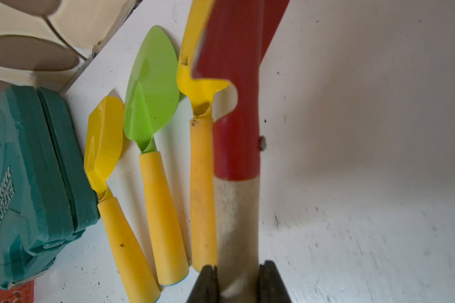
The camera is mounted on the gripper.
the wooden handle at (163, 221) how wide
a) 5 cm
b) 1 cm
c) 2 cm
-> c
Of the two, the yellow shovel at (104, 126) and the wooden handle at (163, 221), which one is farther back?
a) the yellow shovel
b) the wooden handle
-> a
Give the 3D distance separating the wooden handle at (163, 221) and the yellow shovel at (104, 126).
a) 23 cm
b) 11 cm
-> b
